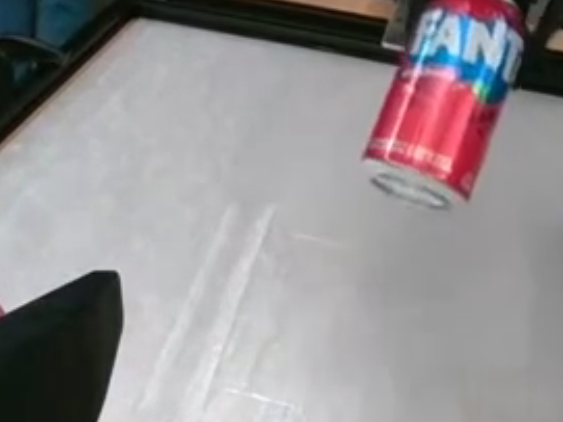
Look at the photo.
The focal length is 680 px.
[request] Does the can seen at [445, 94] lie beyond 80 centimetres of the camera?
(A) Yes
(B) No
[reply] B
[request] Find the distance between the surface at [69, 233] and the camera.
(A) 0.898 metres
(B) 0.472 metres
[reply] B
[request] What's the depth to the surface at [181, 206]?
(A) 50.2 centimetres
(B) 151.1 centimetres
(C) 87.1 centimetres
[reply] A
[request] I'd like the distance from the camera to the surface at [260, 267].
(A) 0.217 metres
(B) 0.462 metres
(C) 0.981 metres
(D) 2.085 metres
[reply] B
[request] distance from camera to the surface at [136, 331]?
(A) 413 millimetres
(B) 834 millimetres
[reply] A
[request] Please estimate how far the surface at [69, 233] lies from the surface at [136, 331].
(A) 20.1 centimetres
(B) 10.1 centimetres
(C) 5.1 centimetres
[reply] B
